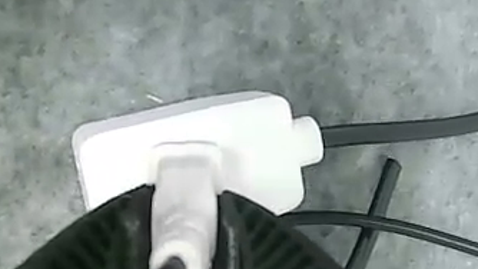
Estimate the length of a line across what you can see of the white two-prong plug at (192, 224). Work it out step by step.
Actual size ≈ 1.1 cm
Opposite edges: (152, 220), (215, 227)
Apparent size = sqrt((215 - 152)^2 + (227 - 220)^2) = 63 px
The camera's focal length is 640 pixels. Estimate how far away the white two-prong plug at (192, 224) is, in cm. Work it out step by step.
Distance from the camera = focal length * actual size / apparent size = 640 * 1.1 / 63 = 11.2 cm
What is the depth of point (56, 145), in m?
0.146
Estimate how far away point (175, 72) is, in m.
0.151
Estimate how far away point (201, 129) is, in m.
0.129
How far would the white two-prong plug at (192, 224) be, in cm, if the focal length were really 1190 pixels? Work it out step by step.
Distance from the camera = focal length * actual size / apparent size = 1190 * 1.1 / 63 = 20.8 cm
